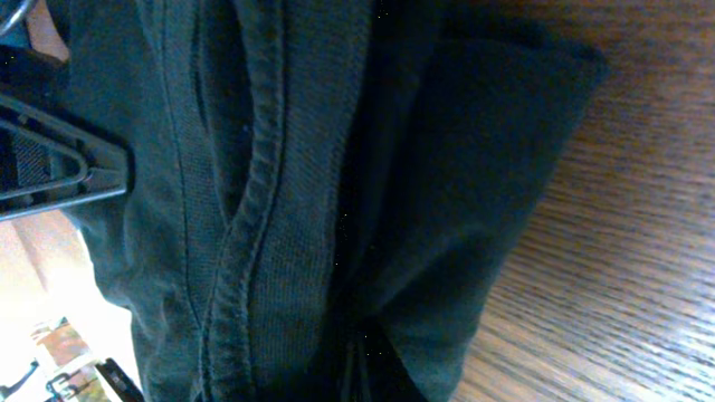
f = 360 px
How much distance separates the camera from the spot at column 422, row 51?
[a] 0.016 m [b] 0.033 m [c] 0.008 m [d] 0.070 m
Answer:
d
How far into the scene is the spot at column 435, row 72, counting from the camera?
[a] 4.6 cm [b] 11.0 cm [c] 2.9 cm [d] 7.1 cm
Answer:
d
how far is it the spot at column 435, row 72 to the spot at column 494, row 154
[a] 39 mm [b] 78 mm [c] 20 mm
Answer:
c
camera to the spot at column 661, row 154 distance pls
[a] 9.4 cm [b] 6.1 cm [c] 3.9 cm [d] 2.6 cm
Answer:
b
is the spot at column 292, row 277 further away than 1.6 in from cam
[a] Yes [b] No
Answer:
a
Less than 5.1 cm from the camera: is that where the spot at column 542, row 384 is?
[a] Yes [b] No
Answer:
b
